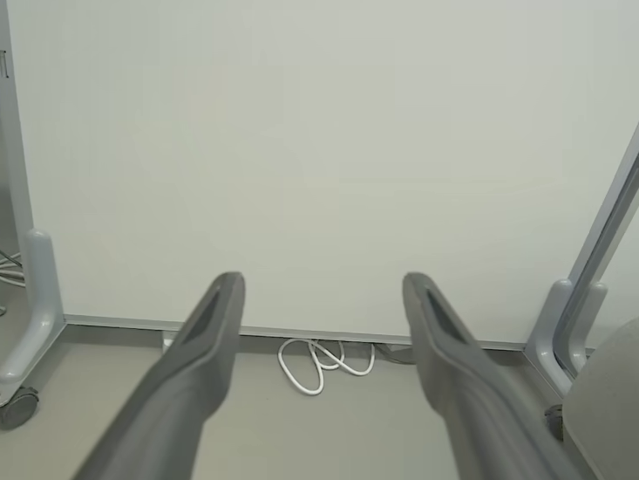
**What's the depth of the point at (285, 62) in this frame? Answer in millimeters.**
612 mm

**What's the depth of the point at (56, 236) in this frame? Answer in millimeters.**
706 mm

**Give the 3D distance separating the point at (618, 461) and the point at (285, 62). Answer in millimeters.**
697 mm

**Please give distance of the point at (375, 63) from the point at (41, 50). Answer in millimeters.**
458 mm

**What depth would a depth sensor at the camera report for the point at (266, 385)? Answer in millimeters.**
781 mm

